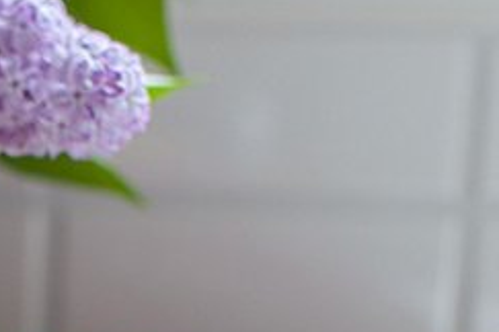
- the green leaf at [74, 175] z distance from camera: 985 millimeters
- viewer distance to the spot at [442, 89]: 1105 millimeters
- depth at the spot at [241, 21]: 1098 millimeters
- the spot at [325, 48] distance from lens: 1099 millimeters
